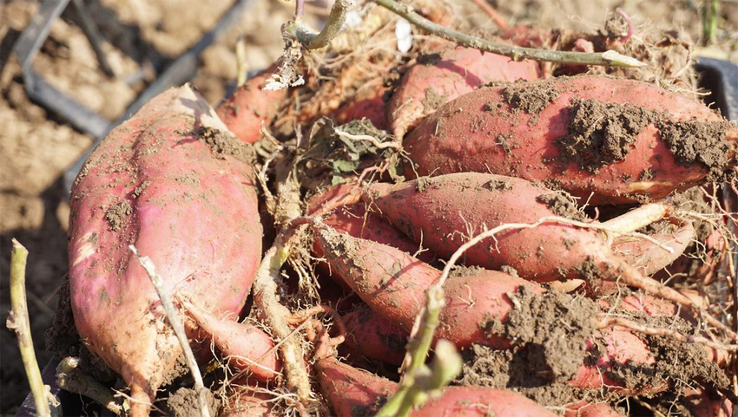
Operator: From the camera, how far is the root @ x=281, y=315?
Robot: The root @ x=281, y=315 has a depth from the camera of 0.464 m.
Operator: am i right that the surface at x=420, y=95 is further from camera than the clump of soil on potato @ x=548, y=331
Robot: Yes.
Operator: Find the depth of the red-skinned sweet potato @ x=464, y=303.
Robot: In camera coordinates, the red-skinned sweet potato @ x=464, y=303 has a depth of 0.417 m.
Operator: Taking 1 m as the threshold, is the surface at x=455, y=189 beyond it from the camera?
Robot: No.
